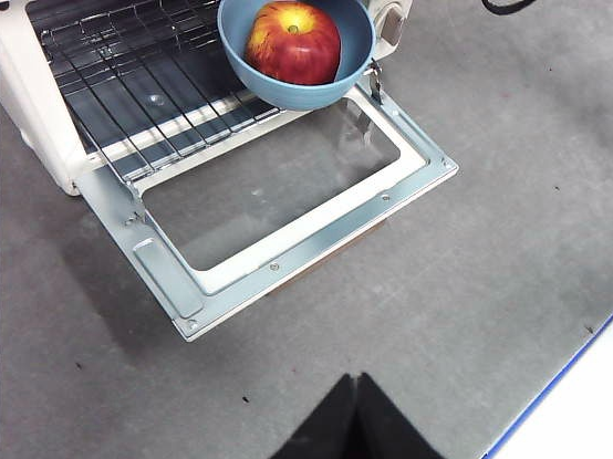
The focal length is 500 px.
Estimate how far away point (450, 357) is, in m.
0.44
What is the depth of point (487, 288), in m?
0.48
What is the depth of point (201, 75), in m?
0.49
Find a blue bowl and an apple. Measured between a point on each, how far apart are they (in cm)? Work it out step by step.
Blue bowl: at (305, 96), depth ≈ 40.3 cm
Apple: at (293, 47), depth ≈ 40.5 cm
Gap across the image ≈ 4.2 cm
Depth gap = 40.5 - 40.3 = 0.2 cm
Total distance = √(gap across the image² + depth gap²) = √(4.2² + 0.2²) = 4.2 cm
